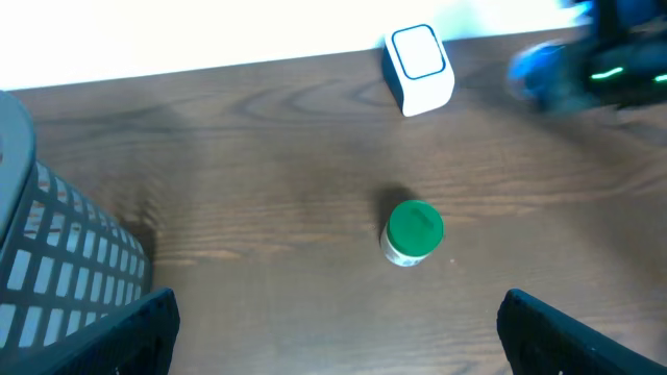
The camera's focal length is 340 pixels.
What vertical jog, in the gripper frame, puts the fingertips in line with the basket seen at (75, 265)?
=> Move 11.4 centimeters down.
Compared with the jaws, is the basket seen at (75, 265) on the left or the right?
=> From what I can see, left.
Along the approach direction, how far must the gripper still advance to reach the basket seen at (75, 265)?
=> About 15.8 centimeters, forward only.
